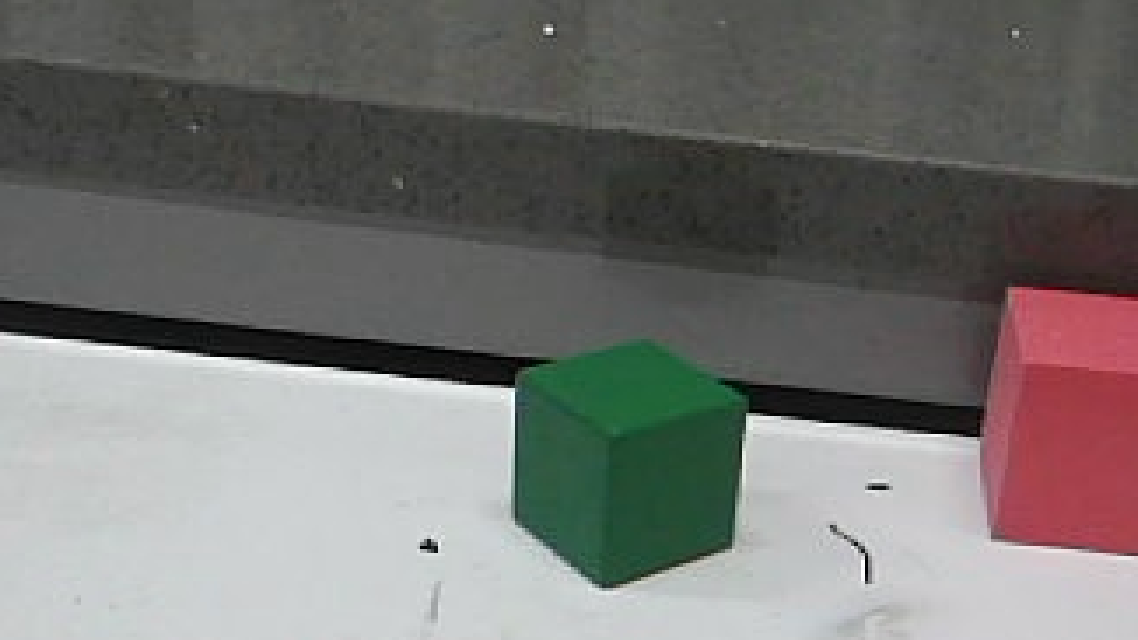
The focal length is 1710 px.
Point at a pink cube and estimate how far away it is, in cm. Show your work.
Location: (1111, 386)
Opposite edges: (1091, 549), (1117, 298)
Apparent size = √((1117 − 1091)² + (549 − 298)²) = 252 px
True size ≈ 7.9 cm
Distance from the camera = focal length × true size ÷ apparent size = 1710 × 7.9 ÷ 252 = 53.6 cm
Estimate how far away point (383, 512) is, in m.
0.50
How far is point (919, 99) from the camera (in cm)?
60.7
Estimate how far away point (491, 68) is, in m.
0.59
